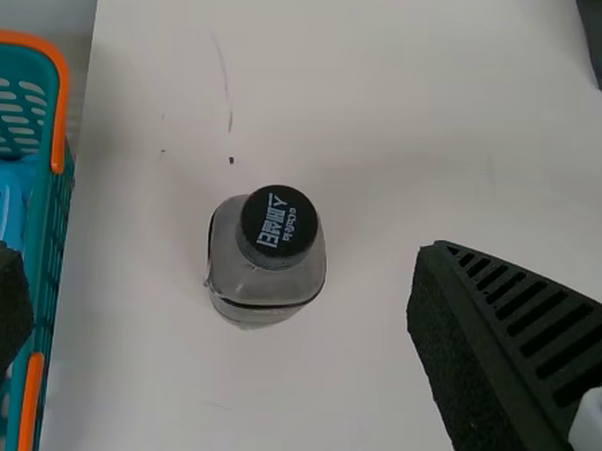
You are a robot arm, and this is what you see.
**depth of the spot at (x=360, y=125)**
Approximately 467mm

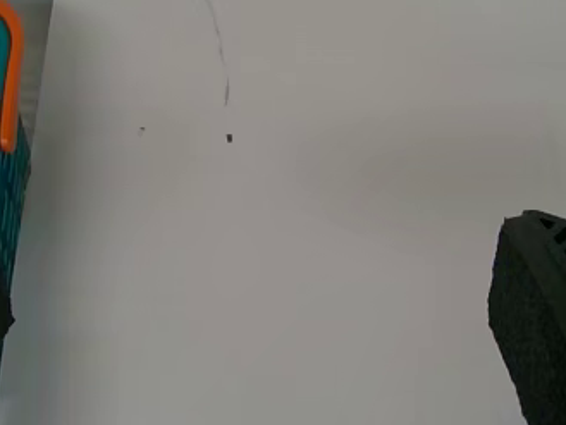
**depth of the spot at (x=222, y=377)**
Approximately 391mm

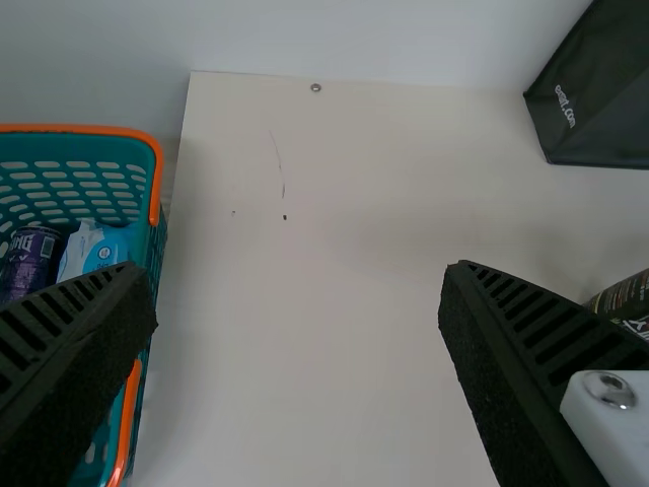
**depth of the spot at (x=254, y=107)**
Approximately 516mm

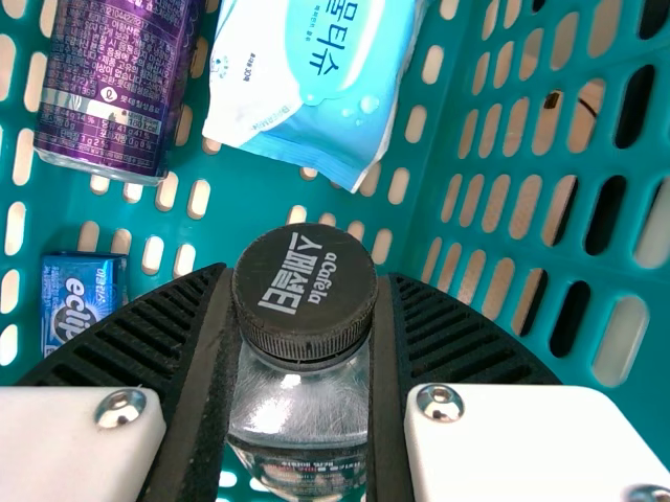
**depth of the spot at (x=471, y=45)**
Approximately 221mm

